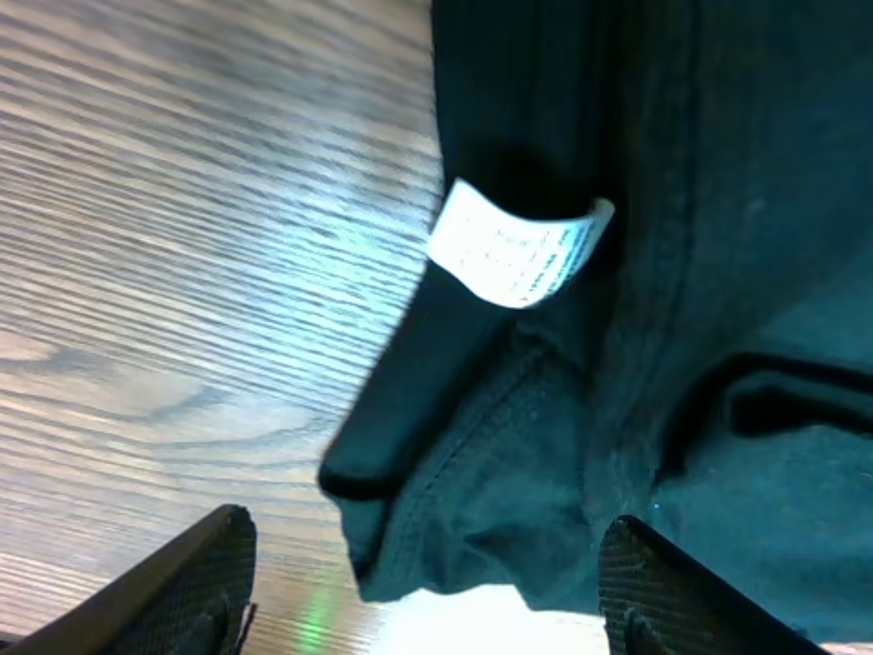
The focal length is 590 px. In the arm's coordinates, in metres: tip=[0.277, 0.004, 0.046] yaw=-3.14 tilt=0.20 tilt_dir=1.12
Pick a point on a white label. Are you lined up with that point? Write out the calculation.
White label: pixel (511, 255)
Where the gripper would land: (448, 339)
Gap right in the picture ≈ 0.012 m
Gap up in the picture ≈ 0.030 m
Picture right, in the arm's axes = (cos(yaw), sin(yaw)) = (cos(-3.14), sin(-3.14)) = (-1.000, -0.002)
Picture up, in the arm's axes = (-sin(yaw), cos(yaw)) = (0.002, -1.000)
Move = gap right · picture right + gap up · picture up = 0.012 · (-1.000, -0.002) + 0.030 · (0.002, -1.000) = (-0.012, -0.030) m
Target = tip + move = (0.277, 0.004) + (-0.012, -0.030) = (0.265, -0.026) m
Length of the move = √((-0.012)² + (-0.030)²) = 0.032 m
Lined up (within 0.02 m)? 0.032 ≥ 0.02, so no
